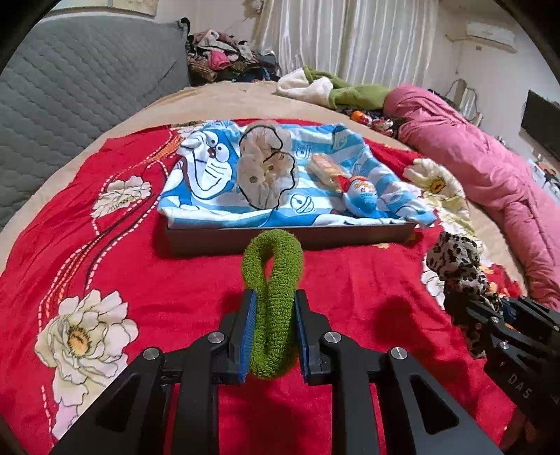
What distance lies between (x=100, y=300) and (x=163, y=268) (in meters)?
0.07

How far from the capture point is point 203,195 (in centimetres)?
27.6

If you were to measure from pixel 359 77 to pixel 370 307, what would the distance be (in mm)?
2798

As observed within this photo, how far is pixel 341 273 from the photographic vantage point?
0.692ft

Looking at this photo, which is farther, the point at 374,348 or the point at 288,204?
the point at 288,204

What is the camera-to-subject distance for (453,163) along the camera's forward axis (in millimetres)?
447

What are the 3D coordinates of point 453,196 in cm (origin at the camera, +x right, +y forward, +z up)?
(35.6, 32.2, 8.7)

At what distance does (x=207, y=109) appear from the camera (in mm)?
617

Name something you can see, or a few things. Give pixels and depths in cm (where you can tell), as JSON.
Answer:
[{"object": "grey quilted headboard", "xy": [80, 88]}, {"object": "green fuzzy scrunchie", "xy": [272, 270]}, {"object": "cream scrunchie", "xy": [265, 165]}, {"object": "dark tray", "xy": [244, 238]}, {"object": "wrapped snack", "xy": [327, 168], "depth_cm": 30.7}, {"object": "blue striped cartoon cloth", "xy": [308, 210]}]

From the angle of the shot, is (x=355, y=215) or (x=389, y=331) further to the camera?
(x=355, y=215)

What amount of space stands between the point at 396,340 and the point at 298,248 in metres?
0.13

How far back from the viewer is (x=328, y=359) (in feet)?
0.24

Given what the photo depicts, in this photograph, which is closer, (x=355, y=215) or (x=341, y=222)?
(x=341, y=222)

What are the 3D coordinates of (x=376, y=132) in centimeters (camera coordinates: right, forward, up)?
(36.1, 65.6, 38.9)

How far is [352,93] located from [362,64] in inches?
75.59

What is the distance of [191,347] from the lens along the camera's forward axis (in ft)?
0.24

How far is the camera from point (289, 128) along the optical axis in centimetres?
35.9

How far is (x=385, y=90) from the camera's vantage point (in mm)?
678
